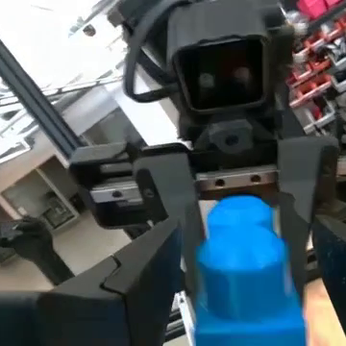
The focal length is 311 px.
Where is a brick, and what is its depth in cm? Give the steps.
Pixel: (241, 254)
Endpoints: (199, 270), (290, 270)
Apparent span = 290 - 199 = 91 px
True span ≈ 2.7 cm
Distance from the camera = focal length * true span / apparent span = 311 * 2.7 / 91 = 9.2 cm
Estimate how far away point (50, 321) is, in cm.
3.7
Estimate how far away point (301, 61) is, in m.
2.054
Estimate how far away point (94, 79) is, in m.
4.450
